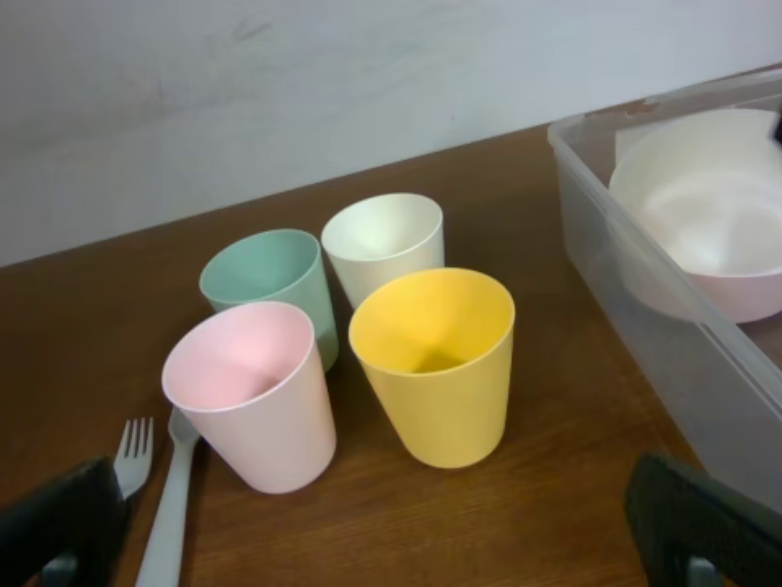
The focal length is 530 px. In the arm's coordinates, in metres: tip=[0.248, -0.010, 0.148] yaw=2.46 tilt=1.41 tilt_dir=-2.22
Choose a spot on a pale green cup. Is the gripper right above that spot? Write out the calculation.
Pale green cup: pixel (269, 269)
Spot straight below the gripper: below the picture
Offset right in the picture ~ -0.101 m
Offset up in the picture ~ 0.249 m
Picture right, in the arm's axes = (cos(yaw), sin(yaw)) = (cos(2.46), sin(2.46)) = (-0.777, 0.630)
Picture up, in the arm's axes = (-sin(yaw), cos(yaw)) = (-0.630, -0.777)
Move = offset right * picture right + offset up * picture up = -0.101 * (-0.777, 0.630) + 0.249 * (-0.630, -0.777) = (-0.078, -0.257) m
New position = tip + move = (0.248, -0.010) + (-0.078, -0.257) = (0.170, -0.267) m
Length of the move = sqrt((-0.078)**2 + (-0.257)**2) = 0.269 m
Lined up (within 0.02 m)? 0.269 >= 0.02, so no
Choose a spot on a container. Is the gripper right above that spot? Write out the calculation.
Container: pixel (776, 385)
Spot straight below the gripper: below the picture
Offset right in the picture ~ 0.118 m
Offset up in the picture ~ 0.065 m
Picture right, in the arm's axes = (cos(yaw), sin(yaw)) = (cos(2.46), sin(2.46)) = (-0.777, 0.630)
Picture up, in the arm's axes = (-sin(yaw), cos(yaw)) = (-0.630, -0.777)
Move = offset right * picture right + offset up * picture up = 0.118 * (-0.777, 0.630) + 0.065 * (-0.630, -0.777) = (-0.133, 0.024) m
New position = tip + move = (0.248, -0.010) + (-0.133, 0.024) = (0.115, 0.014) m
Length of the move = sqrt((-0.133)**2 + 0.024**2) = 0.135 m
Lined up (within 0.02 m)? 0.135 >= 0.02, so no
